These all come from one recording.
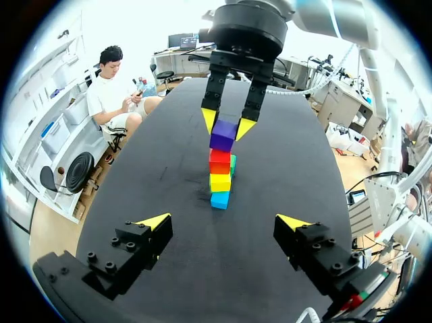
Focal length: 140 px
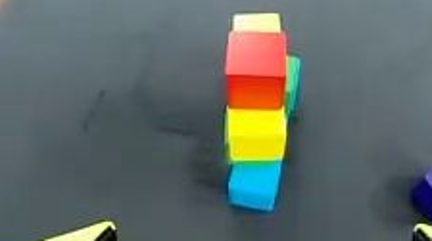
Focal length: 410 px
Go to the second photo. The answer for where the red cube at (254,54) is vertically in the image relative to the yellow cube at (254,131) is up.
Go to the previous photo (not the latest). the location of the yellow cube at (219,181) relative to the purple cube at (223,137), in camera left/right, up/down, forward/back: 1 cm left, 6 cm down and 3 cm forward
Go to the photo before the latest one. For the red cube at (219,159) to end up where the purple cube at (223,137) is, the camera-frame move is 0 cm right, 3 cm up and 2 cm back.
